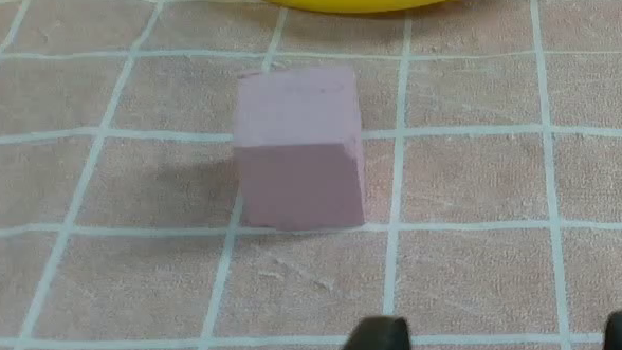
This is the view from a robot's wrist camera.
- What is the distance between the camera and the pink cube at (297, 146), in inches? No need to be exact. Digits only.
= 11
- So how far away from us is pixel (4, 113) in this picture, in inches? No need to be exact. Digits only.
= 14
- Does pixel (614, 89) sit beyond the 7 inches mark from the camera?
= Yes.
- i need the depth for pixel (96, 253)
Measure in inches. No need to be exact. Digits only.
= 12
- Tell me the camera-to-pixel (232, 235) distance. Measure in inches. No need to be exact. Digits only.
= 12
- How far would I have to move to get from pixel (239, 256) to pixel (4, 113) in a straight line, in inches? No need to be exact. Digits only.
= 4
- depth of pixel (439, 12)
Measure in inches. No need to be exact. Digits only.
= 14
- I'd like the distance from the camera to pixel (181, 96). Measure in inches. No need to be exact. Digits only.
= 13
